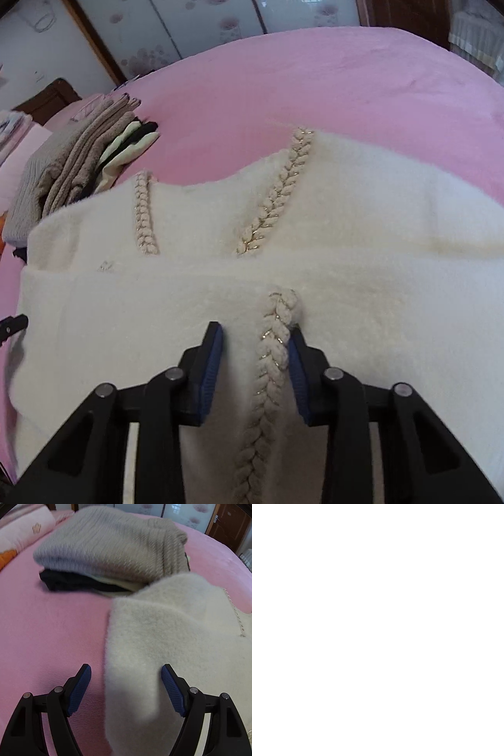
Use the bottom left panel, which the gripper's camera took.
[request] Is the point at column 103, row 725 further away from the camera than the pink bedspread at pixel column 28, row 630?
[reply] Nope.
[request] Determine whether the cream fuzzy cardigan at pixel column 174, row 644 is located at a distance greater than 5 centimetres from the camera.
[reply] Yep.
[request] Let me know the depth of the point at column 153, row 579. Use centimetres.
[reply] 13.3
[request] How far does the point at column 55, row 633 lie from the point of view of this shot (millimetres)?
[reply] 133
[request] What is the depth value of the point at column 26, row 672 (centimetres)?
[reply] 10.4
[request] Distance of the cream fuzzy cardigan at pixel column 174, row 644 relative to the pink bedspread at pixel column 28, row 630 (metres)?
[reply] 0.191
